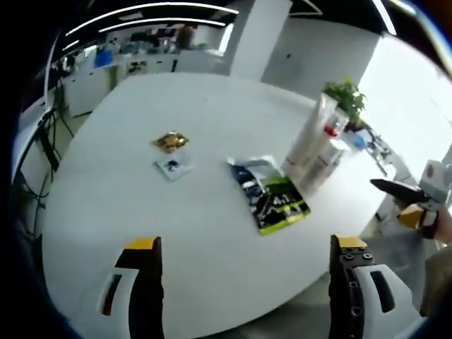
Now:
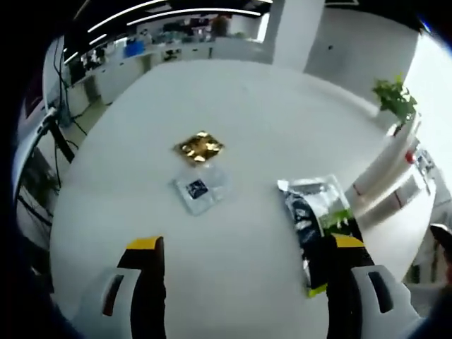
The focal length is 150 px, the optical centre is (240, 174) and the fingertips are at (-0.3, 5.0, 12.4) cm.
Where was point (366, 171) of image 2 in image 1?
[293, 146]
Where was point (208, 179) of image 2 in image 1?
[180, 159]
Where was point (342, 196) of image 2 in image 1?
[278, 168]
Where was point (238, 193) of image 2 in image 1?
[201, 166]
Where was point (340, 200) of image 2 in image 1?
[277, 170]
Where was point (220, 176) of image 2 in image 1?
[188, 157]
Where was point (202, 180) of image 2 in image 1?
[176, 160]
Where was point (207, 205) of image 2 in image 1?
[180, 174]
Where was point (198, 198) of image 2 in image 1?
[173, 170]
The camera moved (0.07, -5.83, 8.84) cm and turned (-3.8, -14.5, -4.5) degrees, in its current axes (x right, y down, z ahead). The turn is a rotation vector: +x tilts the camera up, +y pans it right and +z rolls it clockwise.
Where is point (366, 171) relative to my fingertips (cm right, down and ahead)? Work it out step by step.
In image 1: (293, 146)
Lens distortion: noticeable, but triangulation still works here
With the camera's turn undone = (293, 146) rotated by (3.8, 14.5, 4.5) degrees = (345, 137)
Shift in y = 137 - 171 = -34 px
Pixels from centre = 137 - 174 = -37 px
Depth = (focal length * move down - pixels from centre * move ahead) / shift = (150 * (-5.83) - (-37) * 8.84) / (-34) = (-874.5 - (-327.08)) / (-34) = -547.42 / (-34) = 16.1 cm
Right of the camera: about 18.2 cm
Down from the camera: about -0.3 cm
Offset = (right, down, depth) - fingertips = (18.2, -0.3, 16.1) - (-0.3, 5.0, 12.4) = (18.5, -5.3, 3.7) cm
Between the fingers? no
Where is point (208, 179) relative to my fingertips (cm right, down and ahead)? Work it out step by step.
In image 1: (180, 159)
Lens distortion: small
With the camera's turn undone = (180, 159) rotated by (3.8, 14.5, 4.5) degrees = (222, 147)
Shift in y = 147 - 179 = -32 px
Pixels from centre = 147 - 174 = -27 px
Depth = (focal length * move down - pixels from centre * move ahead) / shift = (150 * (-5.83) - (-27) * 8.84) / (-32) = (-874.5 - (-238.68)) / (-32) = -635.82 / (-32) = 19.9 cm
Right of the camera = (x - centre x) * depth / focal length = (208 - 240) * 19.9 / 150 = -4.2 cm
Down from the camera = (y - centre y) * depth / focal length = (179 - 174) * 19.9 / 150 = 0.7 cm
Offset = (right, down, depth) - fingertips = (-4.2, 0.7, 19.9) - (-0.3, 5.0, 12.4) = (-3.9, -4.3, 7.5) cm
Between the fingers? no
